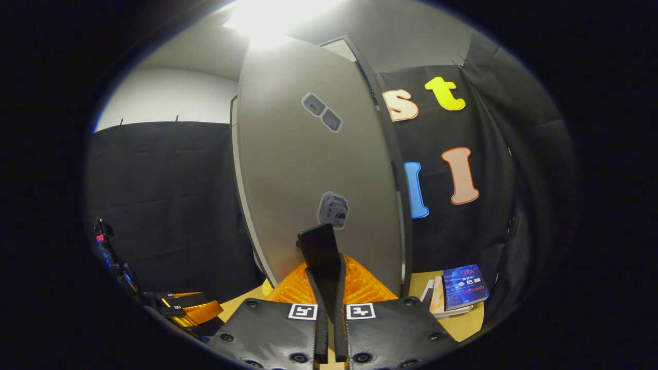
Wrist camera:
Estimate the real-world distance between pixel <211, 130> and pixel <274, 99>. I need it in centimetres. Just the number. 145.8
If I drew a straight line from pixel <367, 145> to pixel <272, 297>, how long would it be (centimetres)? Just the number. 24.0
which is nearer, pixel <274, 99> or pixel <367, 145> pixel <274, 99>
Camera-to-pixel <272, 297> range (centimetres)? Just the number. 8.1
Which has the larger depth value, pixel <305, 193> or pixel <224, 242>? pixel <224, 242>
So how far is pixel <224, 242> from pixel <208, 224> (centimetres)? Just the number. 20.3
Camera-to-pixel <211, 130> range (centimetres)? Just the number. 109.1
